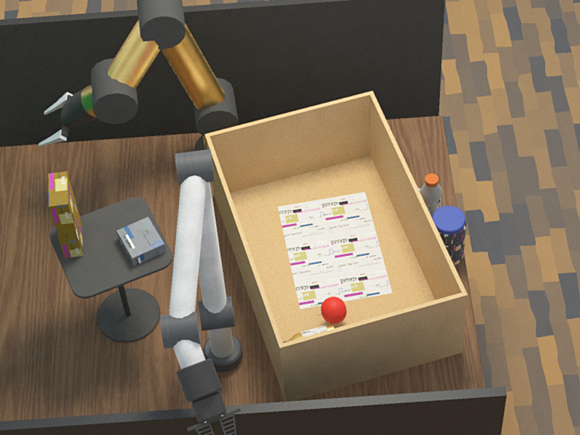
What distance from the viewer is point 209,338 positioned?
290.8 cm

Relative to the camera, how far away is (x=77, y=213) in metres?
2.837

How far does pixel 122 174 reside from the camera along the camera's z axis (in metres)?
3.322

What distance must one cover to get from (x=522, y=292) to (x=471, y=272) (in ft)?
0.530

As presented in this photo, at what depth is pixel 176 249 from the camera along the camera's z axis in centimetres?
261.8

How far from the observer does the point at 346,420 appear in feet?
8.897

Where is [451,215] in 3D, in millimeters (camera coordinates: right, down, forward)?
(356, -4, 3023)

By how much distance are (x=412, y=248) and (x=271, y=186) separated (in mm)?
380

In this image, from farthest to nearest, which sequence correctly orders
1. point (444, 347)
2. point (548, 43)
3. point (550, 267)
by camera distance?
point (548, 43) > point (550, 267) > point (444, 347)

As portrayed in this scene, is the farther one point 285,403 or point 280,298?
point 280,298

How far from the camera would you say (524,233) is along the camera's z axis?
163.70 inches

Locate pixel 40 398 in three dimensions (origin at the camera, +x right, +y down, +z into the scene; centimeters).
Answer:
(-53.8, 39.0, 294.7)

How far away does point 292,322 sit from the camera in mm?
3029

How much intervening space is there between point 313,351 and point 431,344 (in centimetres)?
27.7

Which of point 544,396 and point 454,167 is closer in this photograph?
point 544,396

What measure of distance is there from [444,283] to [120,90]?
2.647 feet

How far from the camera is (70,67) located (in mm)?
3364
